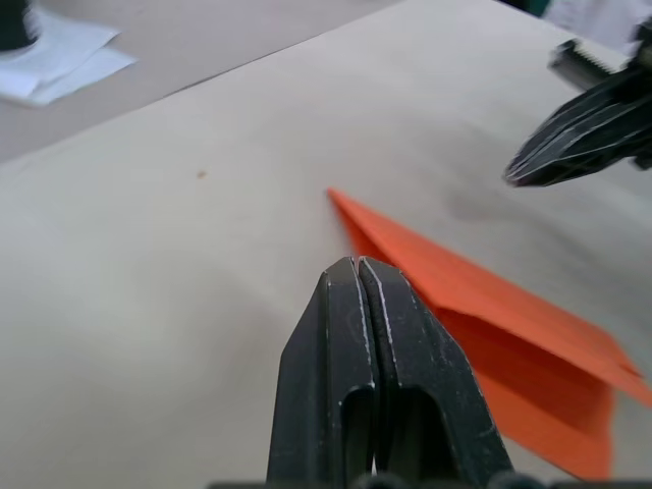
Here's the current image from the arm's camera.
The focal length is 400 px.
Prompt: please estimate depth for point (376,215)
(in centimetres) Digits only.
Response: 19.2

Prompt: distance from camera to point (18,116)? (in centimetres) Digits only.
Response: 19.4

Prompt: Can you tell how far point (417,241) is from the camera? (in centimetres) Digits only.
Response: 18.4

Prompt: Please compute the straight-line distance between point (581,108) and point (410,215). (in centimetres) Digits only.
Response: 9.0

